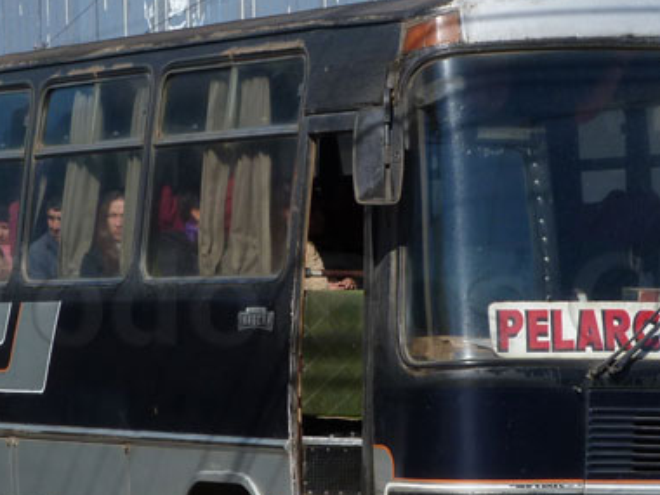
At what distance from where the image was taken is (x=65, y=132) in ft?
37.9

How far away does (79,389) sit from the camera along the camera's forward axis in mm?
11119

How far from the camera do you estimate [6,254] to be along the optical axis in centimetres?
1184

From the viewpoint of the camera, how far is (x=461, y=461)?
28.6 feet

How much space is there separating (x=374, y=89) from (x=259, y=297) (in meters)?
1.15

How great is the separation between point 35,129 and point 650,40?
373cm

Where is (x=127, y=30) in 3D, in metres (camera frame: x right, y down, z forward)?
(-2.30, -2.47, 27.24)

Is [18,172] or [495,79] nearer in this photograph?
[495,79]

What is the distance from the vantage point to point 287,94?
1001 centimetres

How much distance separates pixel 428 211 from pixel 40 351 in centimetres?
312

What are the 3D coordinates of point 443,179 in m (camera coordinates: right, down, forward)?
(0.42, -0.25, 8.92)

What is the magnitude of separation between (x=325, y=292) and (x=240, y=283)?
0.54 meters

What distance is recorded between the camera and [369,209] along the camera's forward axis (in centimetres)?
920

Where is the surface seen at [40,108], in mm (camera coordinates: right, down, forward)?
(-1420, -682, 11761)

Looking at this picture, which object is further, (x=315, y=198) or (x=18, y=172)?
(x=18, y=172)

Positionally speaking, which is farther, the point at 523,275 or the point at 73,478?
the point at 73,478

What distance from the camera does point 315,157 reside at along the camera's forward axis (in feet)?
31.9

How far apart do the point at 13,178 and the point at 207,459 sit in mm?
2386

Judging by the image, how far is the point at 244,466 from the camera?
9.91 meters

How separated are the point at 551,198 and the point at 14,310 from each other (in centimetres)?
366

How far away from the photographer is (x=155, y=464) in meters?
10.5
